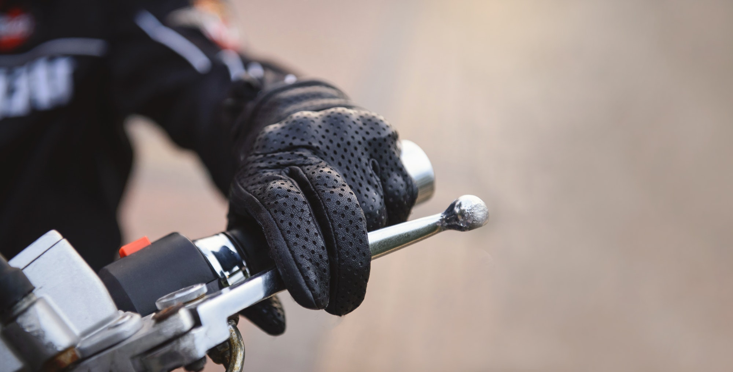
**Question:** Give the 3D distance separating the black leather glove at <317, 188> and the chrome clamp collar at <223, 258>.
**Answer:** The distance is about 5.9 centimetres.

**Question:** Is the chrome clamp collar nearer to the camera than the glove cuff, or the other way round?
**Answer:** I'd say the chrome clamp collar.

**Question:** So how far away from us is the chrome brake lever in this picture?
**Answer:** About 31.2 centimetres.

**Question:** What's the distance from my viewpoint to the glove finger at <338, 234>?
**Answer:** I'd estimate 30.6 centimetres.

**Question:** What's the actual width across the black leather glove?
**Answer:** Around 9.5 centimetres, I'd say.

